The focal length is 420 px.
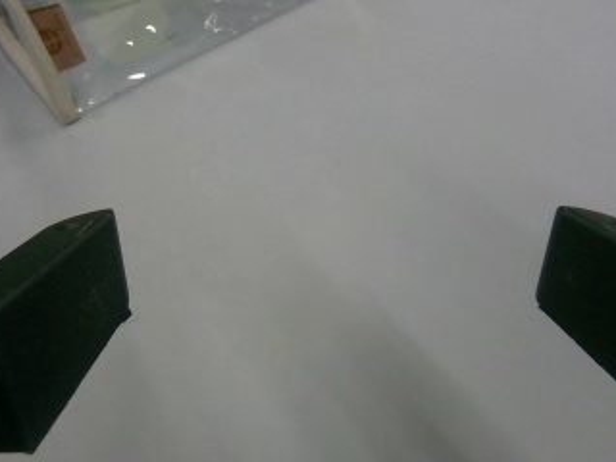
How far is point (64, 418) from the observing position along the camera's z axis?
0.14 meters

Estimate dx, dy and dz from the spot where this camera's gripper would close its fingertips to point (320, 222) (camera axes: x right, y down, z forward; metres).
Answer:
(-0.002, -0.010, 0.069)

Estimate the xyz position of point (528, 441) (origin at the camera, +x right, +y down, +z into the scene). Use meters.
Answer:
(0.066, 0.063, 0.125)

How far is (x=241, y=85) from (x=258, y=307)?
145 millimetres

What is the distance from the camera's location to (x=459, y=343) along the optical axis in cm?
14.5

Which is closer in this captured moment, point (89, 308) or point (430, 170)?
point (89, 308)

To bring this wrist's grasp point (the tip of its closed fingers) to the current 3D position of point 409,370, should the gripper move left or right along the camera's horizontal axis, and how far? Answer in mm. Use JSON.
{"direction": "right", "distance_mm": 27}

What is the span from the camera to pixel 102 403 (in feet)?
0.48

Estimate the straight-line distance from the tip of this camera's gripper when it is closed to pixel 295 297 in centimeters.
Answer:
5.4

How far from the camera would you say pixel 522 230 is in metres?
0.17

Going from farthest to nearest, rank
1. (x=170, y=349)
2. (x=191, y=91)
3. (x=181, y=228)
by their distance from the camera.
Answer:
(x=191, y=91) → (x=181, y=228) → (x=170, y=349)

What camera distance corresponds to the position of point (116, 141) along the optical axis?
22.9 cm

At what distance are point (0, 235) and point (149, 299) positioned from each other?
0.09 metres

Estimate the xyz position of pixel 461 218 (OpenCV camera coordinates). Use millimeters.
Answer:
(64, -5, 175)

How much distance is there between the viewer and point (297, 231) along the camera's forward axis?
18.0cm

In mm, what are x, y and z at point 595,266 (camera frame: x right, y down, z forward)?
(51, 6, 75)

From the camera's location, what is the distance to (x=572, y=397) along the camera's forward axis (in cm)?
13.1

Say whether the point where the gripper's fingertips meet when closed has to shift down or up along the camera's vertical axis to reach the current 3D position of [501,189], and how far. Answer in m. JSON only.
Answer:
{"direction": "up", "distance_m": 0.024}

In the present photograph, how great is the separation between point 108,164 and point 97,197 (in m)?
0.02

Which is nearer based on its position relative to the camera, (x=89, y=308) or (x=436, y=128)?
(x=89, y=308)

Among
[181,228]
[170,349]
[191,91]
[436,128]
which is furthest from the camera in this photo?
[191,91]

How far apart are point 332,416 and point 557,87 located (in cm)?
19.7

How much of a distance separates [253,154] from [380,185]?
66mm

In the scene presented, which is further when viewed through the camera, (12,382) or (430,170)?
(430,170)

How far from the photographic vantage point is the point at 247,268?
0.563ft

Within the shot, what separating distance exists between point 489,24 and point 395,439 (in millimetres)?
243

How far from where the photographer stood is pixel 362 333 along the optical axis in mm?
150
